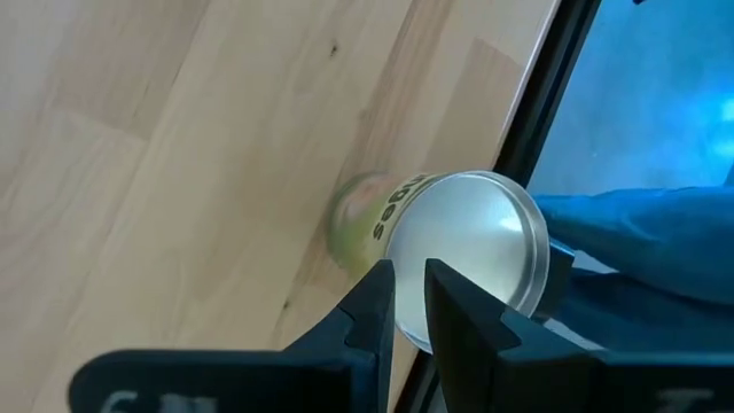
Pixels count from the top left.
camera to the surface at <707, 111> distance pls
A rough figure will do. 160cm
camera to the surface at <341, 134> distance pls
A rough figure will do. 21cm
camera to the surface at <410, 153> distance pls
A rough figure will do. 23cm
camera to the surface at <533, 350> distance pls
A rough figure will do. 6cm
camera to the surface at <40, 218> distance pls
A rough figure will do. 17cm
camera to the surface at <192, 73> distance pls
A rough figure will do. 19cm
